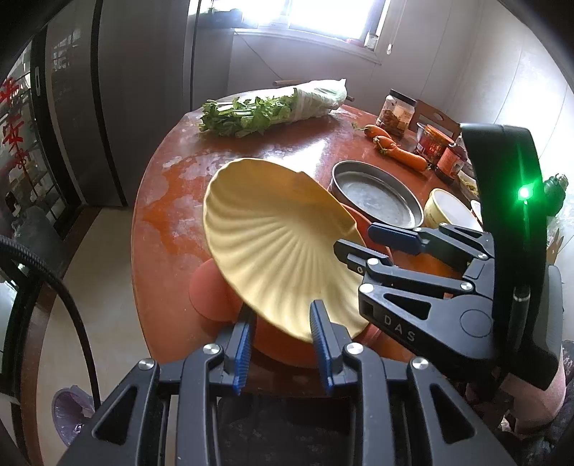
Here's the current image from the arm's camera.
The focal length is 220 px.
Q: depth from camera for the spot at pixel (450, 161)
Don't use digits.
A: thirty-eight centimetres
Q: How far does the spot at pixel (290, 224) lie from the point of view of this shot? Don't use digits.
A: seventeen centimetres
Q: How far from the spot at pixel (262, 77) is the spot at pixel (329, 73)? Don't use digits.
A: forty-one centimetres
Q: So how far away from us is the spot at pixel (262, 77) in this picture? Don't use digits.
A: one hundred four centimetres
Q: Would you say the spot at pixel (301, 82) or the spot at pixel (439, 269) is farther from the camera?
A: the spot at pixel (301, 82)
